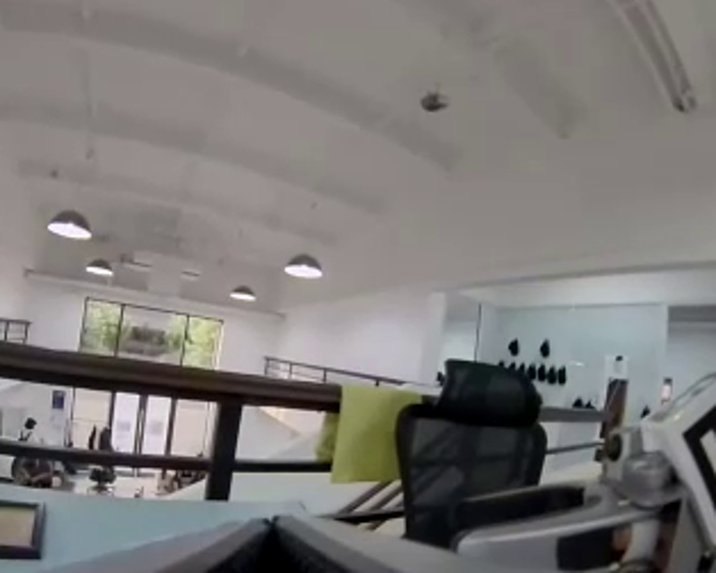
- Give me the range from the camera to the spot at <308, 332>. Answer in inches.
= 248.8
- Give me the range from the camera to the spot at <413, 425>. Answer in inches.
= 34.8
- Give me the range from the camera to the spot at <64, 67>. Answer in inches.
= 98.8
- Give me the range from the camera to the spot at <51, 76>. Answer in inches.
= 100.1
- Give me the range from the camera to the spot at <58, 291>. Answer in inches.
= 194.7
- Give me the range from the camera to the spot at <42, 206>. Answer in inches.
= 171.5
